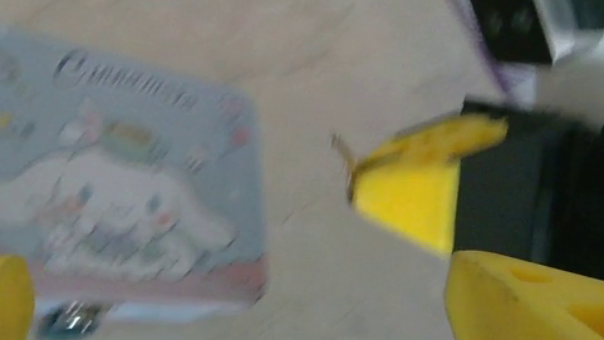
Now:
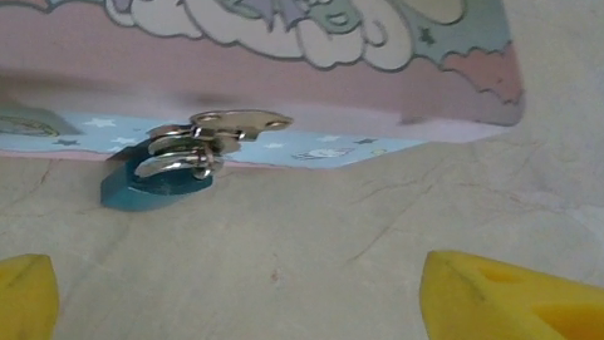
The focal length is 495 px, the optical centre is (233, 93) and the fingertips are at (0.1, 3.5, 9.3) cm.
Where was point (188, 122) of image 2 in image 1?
[76, 301]
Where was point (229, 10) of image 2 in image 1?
[94, 255]
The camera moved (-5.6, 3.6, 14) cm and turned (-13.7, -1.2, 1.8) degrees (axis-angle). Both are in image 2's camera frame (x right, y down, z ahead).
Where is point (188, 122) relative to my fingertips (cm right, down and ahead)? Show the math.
Match in image 1: (76, 301)
Lens distortion: small
With the camera's turn undone = (76, 301) rotated by (13.7, 1.2, -1.8) degrees = (102, 176)
Disparity in x = 102 − 188 = -86 px
Pixels from centre = 102 − 233 = -131 px
Depth = (focal length × move right − pixels from centre × move ahead) ÷ disparity = (495 × (-5.6) − (-131) × 14) ÷ (-86) = (-2772 − (-1834)) ÷ (-86) = -938 ÷ (-86) = 10.9 cm
Right of the camera = (x − centre x) × depth ÷ focal length = (188 − 233) × 10.9 ÷ 495 = -1.0 cm
Down from the camera = (y − centre y) × depth ÷ focal length = (122 − 93) × 10.9 ÷ 495 = 0.6 cm
Offset = (right, down, depth) − fingertips = (-1.0, 0.6, 10.9) − (0.1, 3.5, 9.3) = (-1.1, -2.9, 1.6) cm
Between the fingers? no
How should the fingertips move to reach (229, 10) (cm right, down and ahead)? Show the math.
Match in image 1: (94, 255)
Lens distortion: small
With the camera's turn undone = (94, 255) rotated by (13.7, 1.2, -1.8) degrees = (115, 135)
Disparity in y = 135 − 10 = 125 px
Pixels from centre = 135 − 93 = 42 px
Depth = (focal length × move down − pixels from centre × move ahead) ÷ disparity = (495 × 3.6 − 42 × 14) ÷ 125 = (1782 − 588) ÷ 125 = 1194 ÷ 125 = 9.6 cm
Right of the camera = (x − centre x) × depth ÷ focal length = (229 − 233) × 9.6 ÷ 495 = -0.1 cm
Down from the camera = (y − centre y) × depth ÷ focal length = (10 − 93) × 9.6 ÷ 495 = -1.6 cm
Offset = (right, down, depth) − fingertips = (-0.1, -1.6, 9.6) − (0.1, 3.5, 9.3) = (-0.2, -5.1, 0.3) cm
Between the fingers? no
